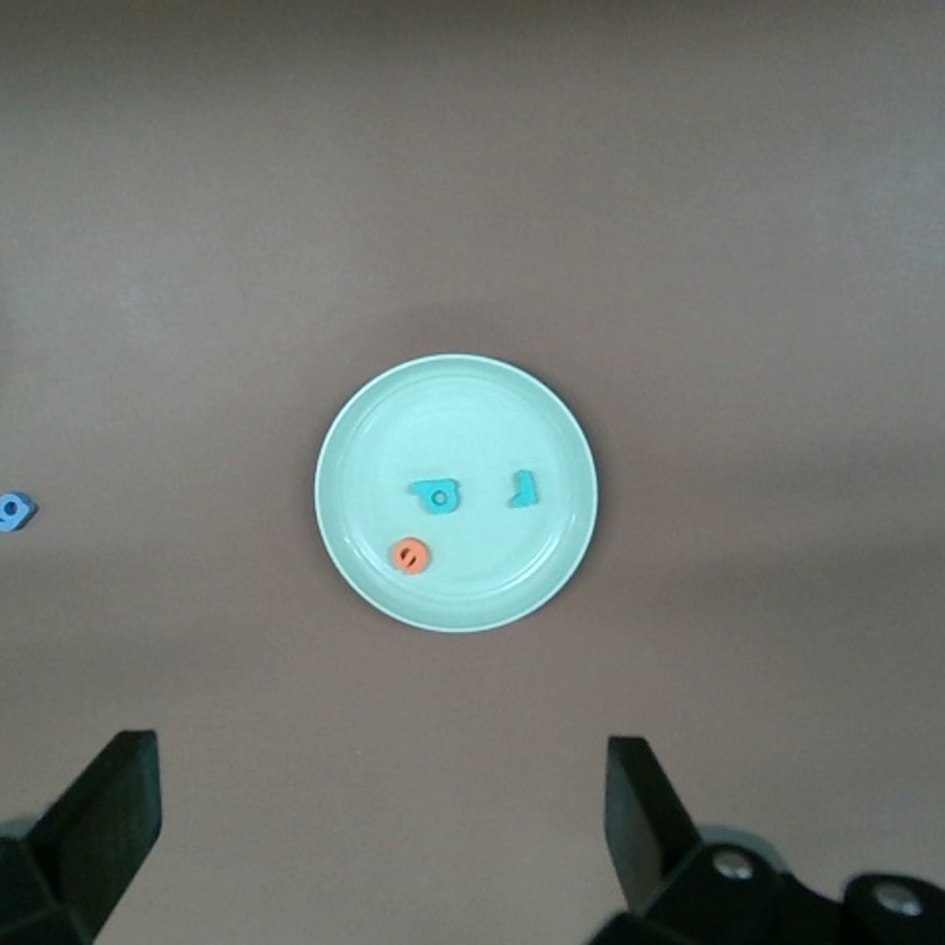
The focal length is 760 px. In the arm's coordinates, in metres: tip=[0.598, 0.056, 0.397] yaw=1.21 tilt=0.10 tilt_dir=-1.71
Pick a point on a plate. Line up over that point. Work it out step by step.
Plate: at (455, 491)
Going straight down, the gripper lands at: (471, 483)
Gap right in the picture ≈ -0.011 m
Gap up in the picture ≈ -0.005 m
Picture right, in the arm's axes = (cos(yaw), sin(yaw)) = (cos(1.21), sin(1.21)) = (0.353, 0.936)
Picture up, in the arm's axes = (-sin(yaw), cos(yaw)) = (-0.936, 0.353)
Move = gap right * picture right + gap up * picture up = -0.011 * (0.353, 0.936) + (-0.005) * (-0.936, 0.353) = (0.001, -0.012) m
Goal = tip + move = (0.598, 0.056) + (0.001, -0.012) = (0.599, 0.044) m
Length of the move = sqrt(0.001^2 + (-0.012)^2) = 0.012 m
Lined up before moving (within 0.02 m)? 0.012 < 0.02, so yes
